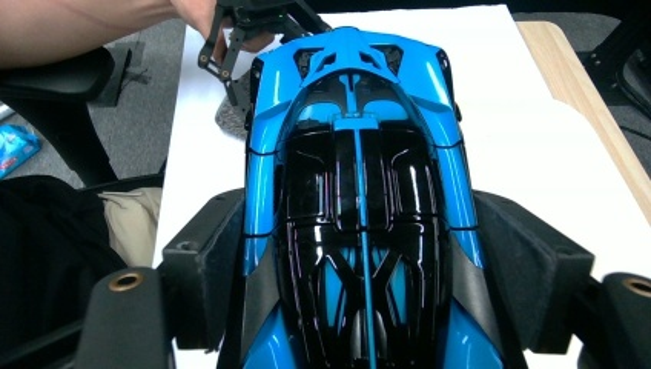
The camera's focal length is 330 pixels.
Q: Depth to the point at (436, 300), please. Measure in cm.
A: 7.6 centimeters
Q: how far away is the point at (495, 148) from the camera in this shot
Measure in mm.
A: 323 millimeters
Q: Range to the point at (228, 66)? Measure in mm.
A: 312 millimeters
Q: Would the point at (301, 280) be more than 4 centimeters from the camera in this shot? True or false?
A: true
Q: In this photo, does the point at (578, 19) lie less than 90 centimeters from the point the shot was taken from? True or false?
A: false
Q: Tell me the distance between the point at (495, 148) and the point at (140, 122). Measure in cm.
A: 123.9 centimeters
